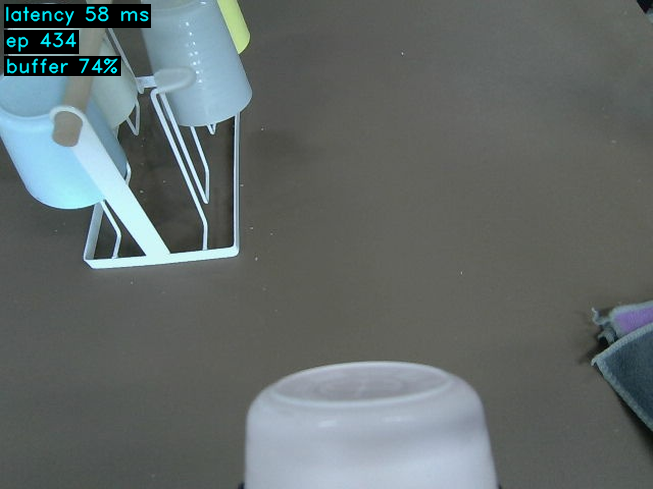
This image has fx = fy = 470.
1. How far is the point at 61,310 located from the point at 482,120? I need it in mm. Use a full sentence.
From the point at 61,310 to the point at 482,120 it is 432 mm.
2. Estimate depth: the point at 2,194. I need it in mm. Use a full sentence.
The range from the camera to the point at 2,194 is 457 mm.
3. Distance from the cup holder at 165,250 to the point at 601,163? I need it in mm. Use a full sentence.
The distance of the point at 601,163 from the cup holder at 165,250 is about 411 mm.
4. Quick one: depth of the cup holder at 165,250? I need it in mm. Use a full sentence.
From the lens, the cup holder at 165,250 is about 400 mm away.
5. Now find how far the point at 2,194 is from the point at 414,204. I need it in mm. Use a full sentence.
The real-world distance between the point at 414,204 and the point at 2,194 is approximately 396 mm.
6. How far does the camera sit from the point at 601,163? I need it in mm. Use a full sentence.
In this image, the depth of the point at 601,163 is roughly 450 mm.
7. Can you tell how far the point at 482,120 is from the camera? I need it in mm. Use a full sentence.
From the lens, the point at 482,120 is about 484 mm away.
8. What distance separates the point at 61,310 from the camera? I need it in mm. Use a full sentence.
The point at 61,310 lies at roughly 394 mm from the camera.
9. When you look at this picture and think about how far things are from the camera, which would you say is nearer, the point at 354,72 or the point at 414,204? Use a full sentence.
Between the point at 354,72 and the point at 414,204, the lens is nearest to the point at 414,204.
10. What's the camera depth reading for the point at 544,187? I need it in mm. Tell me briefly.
The depth of the point at 544,187 is 439 mm.
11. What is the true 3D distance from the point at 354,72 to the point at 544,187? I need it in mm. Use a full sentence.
The 3D distance between the point at 354,72 and the point at 544,187 comes to 239 mm.
